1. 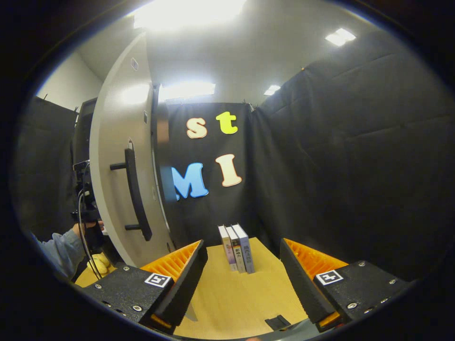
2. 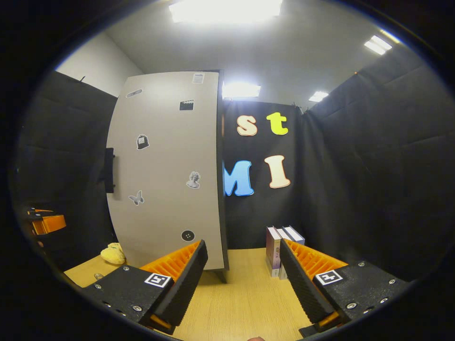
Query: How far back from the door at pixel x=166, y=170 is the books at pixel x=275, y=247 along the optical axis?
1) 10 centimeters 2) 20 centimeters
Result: 1) 10 centimeters
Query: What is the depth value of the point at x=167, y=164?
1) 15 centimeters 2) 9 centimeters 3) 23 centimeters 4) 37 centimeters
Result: 4) 37 centimeters
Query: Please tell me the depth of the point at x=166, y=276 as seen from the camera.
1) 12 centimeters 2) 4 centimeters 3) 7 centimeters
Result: 3) 7 centimeters
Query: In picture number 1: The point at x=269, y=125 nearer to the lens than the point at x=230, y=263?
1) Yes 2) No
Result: 2) No
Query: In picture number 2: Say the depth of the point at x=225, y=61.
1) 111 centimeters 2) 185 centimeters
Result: 2) 185 centimeters
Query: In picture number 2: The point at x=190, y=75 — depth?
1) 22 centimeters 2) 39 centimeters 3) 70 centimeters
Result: 2) 39 centimeters
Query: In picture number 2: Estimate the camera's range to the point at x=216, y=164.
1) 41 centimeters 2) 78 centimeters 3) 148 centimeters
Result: 1) 41 centimeters
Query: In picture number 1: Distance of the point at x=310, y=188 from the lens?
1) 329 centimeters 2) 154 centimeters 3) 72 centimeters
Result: 3) 72 centimeters
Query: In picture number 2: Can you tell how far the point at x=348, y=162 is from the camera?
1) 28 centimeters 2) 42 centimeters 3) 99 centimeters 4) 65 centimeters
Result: 4) 65 centimeters
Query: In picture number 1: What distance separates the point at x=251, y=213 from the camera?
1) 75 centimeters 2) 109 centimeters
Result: 2) 109 centimeters
